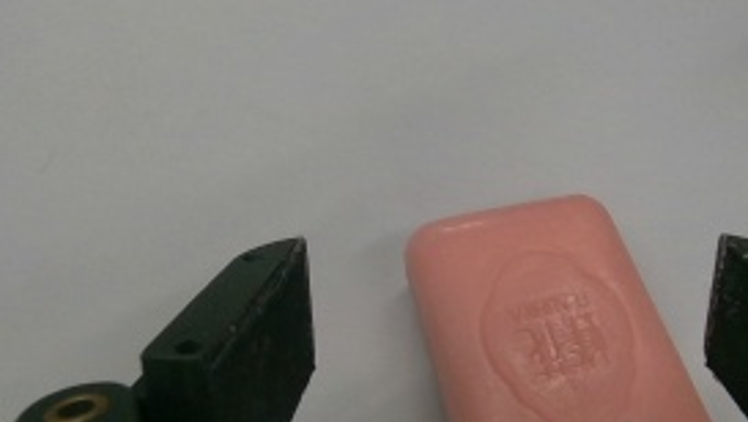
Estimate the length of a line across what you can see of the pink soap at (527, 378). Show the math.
Real span ~ 5.1 cm
Opposite edges: (445, 401), (669, 340)
Span in the image = sqrt((669 - 445)**2 + (401 - 340)**2) = 232 px
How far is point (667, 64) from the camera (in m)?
0.22
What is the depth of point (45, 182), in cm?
17.9
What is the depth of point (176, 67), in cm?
20.7
